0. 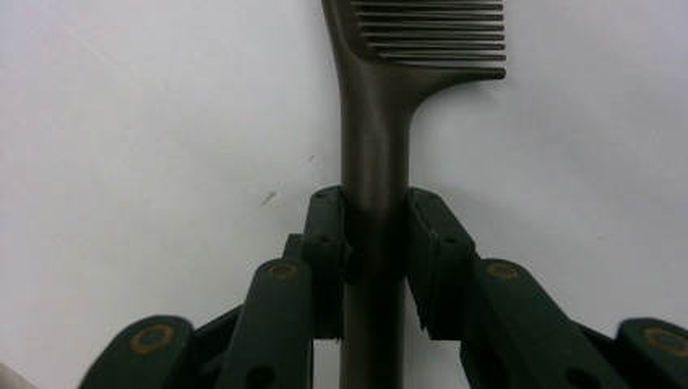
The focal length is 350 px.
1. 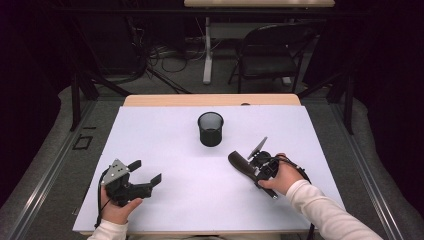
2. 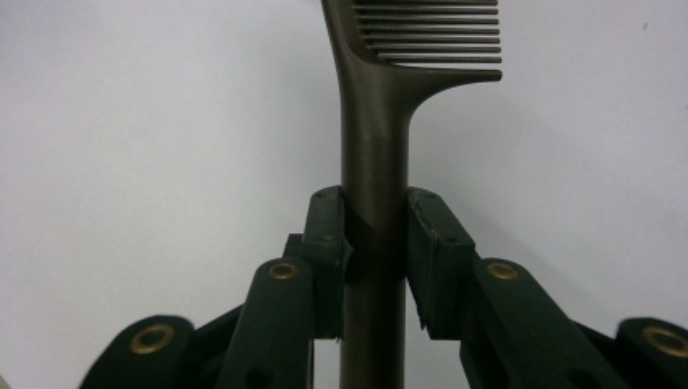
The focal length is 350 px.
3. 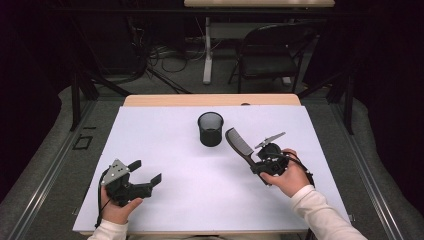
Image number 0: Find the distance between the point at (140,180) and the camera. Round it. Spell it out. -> twelve centimetres
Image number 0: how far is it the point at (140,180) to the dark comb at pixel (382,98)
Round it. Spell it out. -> nine centimetres
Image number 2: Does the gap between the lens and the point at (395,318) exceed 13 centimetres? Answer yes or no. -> no
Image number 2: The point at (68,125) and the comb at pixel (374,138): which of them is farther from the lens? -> the point at (68,125)
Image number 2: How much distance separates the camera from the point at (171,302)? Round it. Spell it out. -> seventeen centimetres
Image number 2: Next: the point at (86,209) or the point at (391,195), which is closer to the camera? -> the point at (391,195)
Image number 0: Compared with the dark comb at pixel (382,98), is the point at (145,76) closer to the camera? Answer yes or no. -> no
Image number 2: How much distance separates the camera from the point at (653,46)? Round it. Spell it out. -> eighteen centimetres
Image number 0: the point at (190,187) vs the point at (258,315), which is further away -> the point at (190,187)
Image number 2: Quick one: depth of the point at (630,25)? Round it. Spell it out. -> eighteen centimetres
